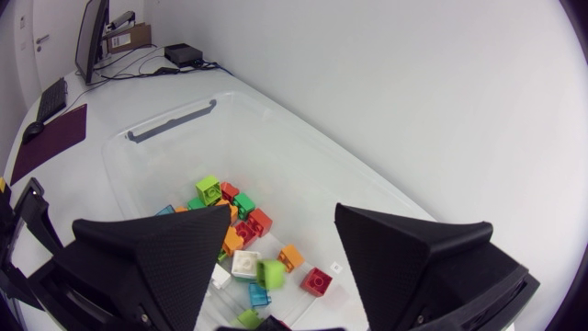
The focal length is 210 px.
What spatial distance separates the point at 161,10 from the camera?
1.12 meters

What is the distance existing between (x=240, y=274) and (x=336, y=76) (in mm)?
457

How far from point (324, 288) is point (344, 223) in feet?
0.67

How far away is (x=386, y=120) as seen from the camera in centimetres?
42.8

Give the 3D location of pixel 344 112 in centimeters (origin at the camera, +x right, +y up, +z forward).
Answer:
(14.5, 10.5, 50.1)

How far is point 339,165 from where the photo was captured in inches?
7.90

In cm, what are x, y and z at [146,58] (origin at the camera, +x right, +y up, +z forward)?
(-72.0, 49.9, 82.1)

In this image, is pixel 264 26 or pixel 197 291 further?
pixel 264 26

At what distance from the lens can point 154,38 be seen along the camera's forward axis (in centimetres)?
138.4

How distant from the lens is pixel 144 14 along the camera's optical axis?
1.49m

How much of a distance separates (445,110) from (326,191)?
12.50 inches

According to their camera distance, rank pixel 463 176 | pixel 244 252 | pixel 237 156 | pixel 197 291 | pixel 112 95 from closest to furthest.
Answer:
pixel 197 291 → pixel 244 252 → pixel 237 156 → pixel 463 176 → pixel 112 95

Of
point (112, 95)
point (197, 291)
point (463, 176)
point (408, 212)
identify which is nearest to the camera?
point (197, 291)

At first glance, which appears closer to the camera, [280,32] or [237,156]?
[237,156]

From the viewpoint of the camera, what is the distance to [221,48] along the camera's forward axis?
74.8 centimetres

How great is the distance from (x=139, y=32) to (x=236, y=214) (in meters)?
2.12

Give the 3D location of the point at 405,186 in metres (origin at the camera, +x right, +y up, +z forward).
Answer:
(0.292, -0.076, 0.446)

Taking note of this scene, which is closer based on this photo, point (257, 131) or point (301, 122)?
point (257, 131)

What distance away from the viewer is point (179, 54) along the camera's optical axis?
2.393ft

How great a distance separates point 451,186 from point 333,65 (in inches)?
15.67

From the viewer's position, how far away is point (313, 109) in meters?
0.56

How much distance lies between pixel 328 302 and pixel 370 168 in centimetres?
33.9

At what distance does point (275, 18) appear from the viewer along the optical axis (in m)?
0.52
